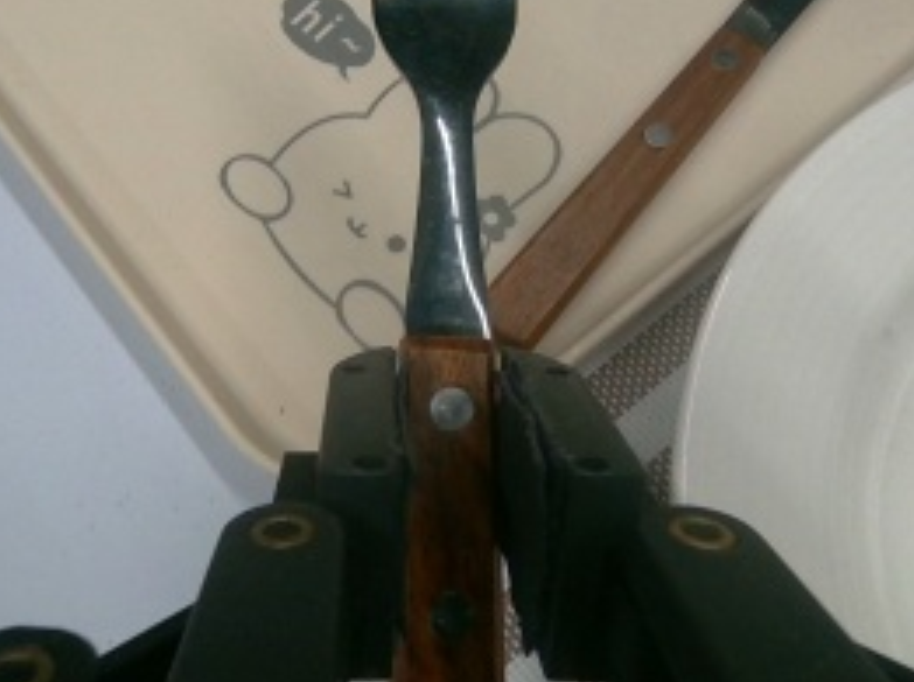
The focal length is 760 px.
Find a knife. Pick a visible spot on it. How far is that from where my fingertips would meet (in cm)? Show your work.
Where the fingertips would meet: at (447, 439), depth ≈ 11.2 cm
Knife: at (534, 288), depth ≈ 16.6 cm
Forward = object depth − fingertip depth = 16.6 − 11.2 = 5.4 cm
Right of the fingertips ≈ 2.3 cm
Down from the fingertips ≈ -3.0 cm
Straight-line distance = √(forward² + right² + down²) = √(5.4² + 2.3² + (-3.0)²) = 6.6 cm
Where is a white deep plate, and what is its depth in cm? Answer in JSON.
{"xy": [905, 431], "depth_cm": 14.9}
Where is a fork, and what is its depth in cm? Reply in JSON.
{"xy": [442, 15], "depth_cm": 10.9}
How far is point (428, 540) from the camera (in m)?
0.090
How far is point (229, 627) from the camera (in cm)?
5.8
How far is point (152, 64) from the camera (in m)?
0.204
